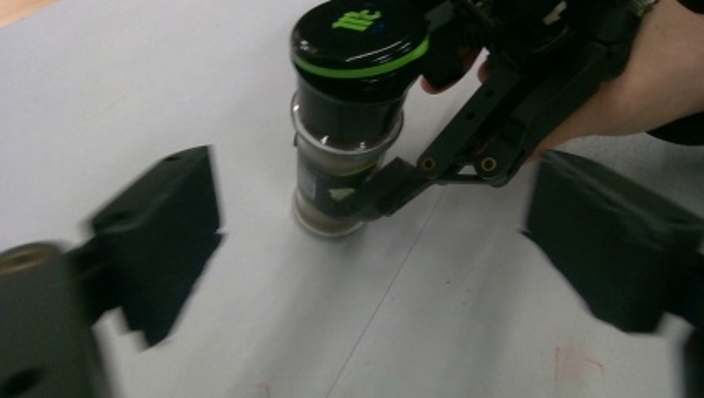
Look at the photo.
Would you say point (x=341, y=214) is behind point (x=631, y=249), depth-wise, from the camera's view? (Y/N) Y.
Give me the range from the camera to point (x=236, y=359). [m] 0.158 m.
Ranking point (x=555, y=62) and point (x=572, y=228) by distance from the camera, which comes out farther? Point (x=555, y=62).
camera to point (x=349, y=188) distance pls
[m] 0.149 m.
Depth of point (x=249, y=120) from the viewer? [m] 0.224 m.
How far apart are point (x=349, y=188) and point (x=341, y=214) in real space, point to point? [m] 0.018 m.
